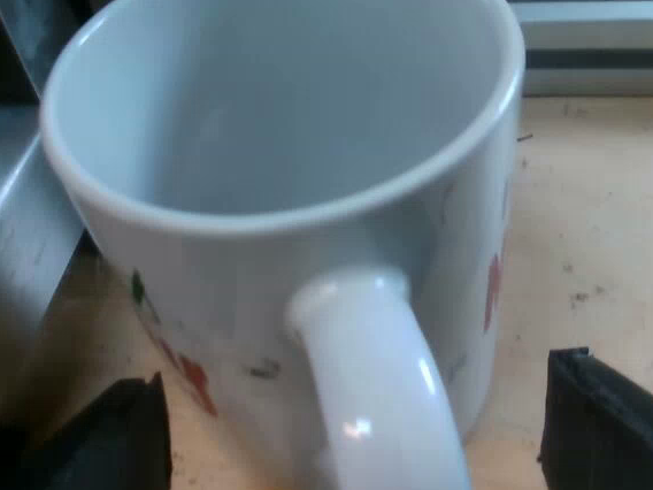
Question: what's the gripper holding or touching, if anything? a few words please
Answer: nothing that i can see

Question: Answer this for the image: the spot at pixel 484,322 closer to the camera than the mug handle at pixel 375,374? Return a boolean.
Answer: false

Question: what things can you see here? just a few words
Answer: white mug, wooden surface, metal frame parts, black gripper tips

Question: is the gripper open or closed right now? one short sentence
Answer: the gripper is open, with its fingers spread apart.

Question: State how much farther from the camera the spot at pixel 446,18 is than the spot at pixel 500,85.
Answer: 2.5 cm

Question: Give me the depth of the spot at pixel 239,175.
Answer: 17.5 cm

